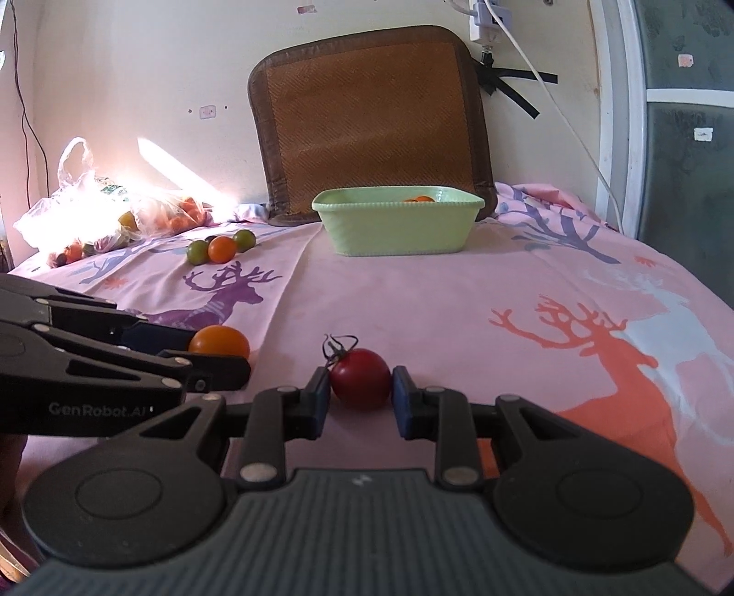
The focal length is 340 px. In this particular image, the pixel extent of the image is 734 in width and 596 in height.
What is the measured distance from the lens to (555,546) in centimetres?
3.5

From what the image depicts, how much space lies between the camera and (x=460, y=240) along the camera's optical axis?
1.076 ft

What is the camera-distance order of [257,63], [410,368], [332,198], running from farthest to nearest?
[257,63], [332,198], [410,368]

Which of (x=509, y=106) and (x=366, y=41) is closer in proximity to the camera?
(x=366, y=41)

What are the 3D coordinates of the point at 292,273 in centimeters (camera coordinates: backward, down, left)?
(-29.2, -1.9, 5.8)

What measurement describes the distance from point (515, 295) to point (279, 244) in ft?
0.888

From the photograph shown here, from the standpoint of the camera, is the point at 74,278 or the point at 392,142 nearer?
the point at 74,278

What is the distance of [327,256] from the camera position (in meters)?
0.340

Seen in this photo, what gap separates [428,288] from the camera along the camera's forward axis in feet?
0.856

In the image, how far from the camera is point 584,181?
0.542 meters

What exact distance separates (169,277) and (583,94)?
739mm

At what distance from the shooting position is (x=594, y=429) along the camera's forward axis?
0.410ft

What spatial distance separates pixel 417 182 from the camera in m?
0.552

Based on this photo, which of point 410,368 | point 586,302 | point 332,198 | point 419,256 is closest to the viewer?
point 410,368

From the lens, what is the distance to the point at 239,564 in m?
0.035

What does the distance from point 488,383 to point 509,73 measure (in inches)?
22.49

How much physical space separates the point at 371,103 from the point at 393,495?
1.877 feet

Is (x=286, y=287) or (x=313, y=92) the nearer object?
(x=286, y=287)

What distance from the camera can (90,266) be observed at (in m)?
0.384

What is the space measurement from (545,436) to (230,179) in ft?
2.109

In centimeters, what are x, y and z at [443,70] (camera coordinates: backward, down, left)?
(-46.7, -37.2, -13.9)

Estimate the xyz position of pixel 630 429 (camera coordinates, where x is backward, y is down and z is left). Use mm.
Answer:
(-118, 66, -132)

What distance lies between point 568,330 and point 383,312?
127mm
